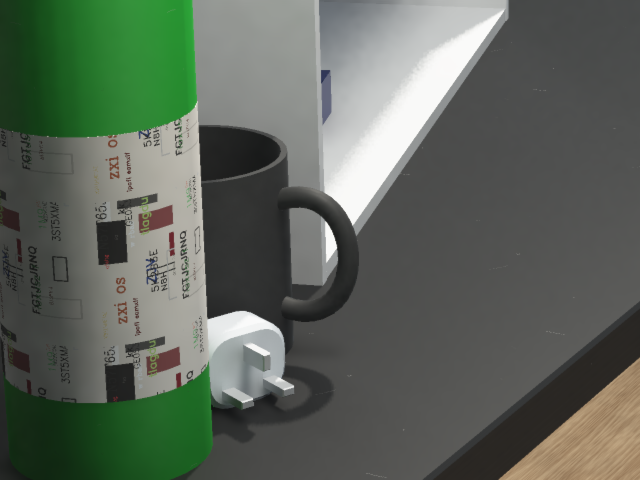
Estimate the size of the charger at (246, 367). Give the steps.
Actual span ≈ 4.0 cm
Opposite edges: (234, 312), (253, 400)
Span in pixels = √((253 − 234)² + (400 − 312)²) = 90 px
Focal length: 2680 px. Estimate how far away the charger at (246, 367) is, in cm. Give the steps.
Distance = focal length × actual span / span in pixels = 2680 × 4.0 / 90 = 119.1 cm
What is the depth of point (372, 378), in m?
1.223
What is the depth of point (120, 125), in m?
1.066
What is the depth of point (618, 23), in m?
1.776
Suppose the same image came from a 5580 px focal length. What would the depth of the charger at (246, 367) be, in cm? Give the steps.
Distance = focal length × actual span / span in pixels = 5580 × 4.0 / 90 = 248.0 cm
